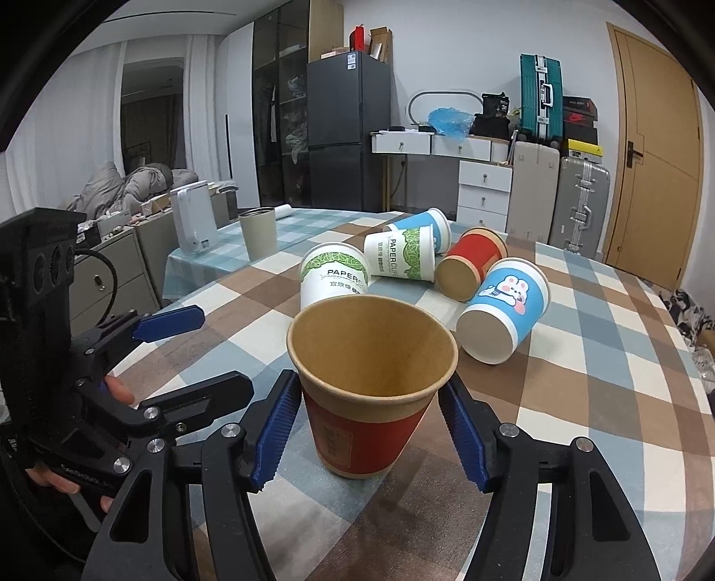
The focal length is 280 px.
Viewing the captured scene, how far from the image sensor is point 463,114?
5.229 ft

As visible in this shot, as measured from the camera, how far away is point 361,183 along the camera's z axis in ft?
7.258

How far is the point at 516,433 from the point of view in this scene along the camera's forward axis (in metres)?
0.072

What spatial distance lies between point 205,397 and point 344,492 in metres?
0.094

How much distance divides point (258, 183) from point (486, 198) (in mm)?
2771

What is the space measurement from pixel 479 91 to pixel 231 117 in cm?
296.7

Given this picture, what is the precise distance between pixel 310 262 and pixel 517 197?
1.840 meters

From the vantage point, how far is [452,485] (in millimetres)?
133

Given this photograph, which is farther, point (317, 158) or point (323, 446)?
point (317, 158)

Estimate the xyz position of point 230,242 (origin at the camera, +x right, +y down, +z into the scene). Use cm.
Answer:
(-46.6, -22.0, 81.9)

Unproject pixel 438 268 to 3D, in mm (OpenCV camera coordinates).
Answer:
(80, -46, 308)

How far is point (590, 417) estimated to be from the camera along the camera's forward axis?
156mm

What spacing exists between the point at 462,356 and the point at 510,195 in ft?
5.990

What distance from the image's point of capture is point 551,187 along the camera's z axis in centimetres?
142.0

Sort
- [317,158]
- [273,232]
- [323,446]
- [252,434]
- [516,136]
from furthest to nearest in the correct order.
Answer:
[317,158]
[516,136]
[273,232]
[323,446]
[252,434]

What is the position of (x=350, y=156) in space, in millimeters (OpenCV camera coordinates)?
(-166, -1321, 2118)

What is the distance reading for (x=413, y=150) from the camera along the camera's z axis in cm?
177.9

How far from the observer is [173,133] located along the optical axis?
280.3 cm

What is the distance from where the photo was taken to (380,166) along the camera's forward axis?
7.741ft

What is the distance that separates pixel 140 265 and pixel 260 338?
96.8 cm

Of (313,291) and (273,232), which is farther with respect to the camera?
(273,232)

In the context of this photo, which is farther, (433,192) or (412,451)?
(433,192)

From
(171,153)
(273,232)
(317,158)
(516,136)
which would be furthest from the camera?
(171,153)
